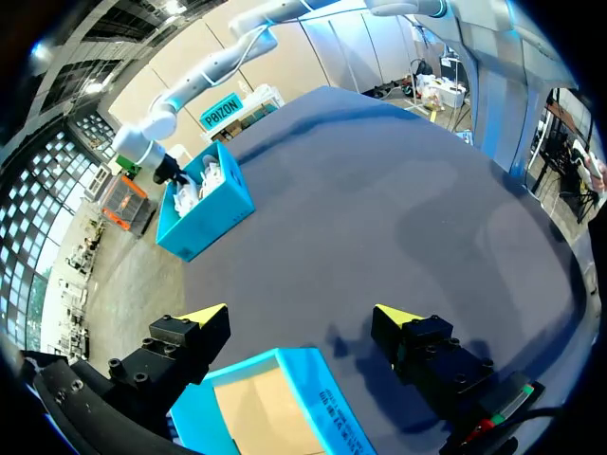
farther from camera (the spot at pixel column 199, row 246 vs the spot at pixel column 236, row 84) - the spot at pixel column 236, row 84
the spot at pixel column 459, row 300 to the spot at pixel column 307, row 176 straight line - 49.0 cm
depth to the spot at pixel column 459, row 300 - 25.9 cm
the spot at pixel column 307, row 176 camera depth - 56.3 cm
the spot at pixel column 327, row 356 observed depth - 30.9 cm
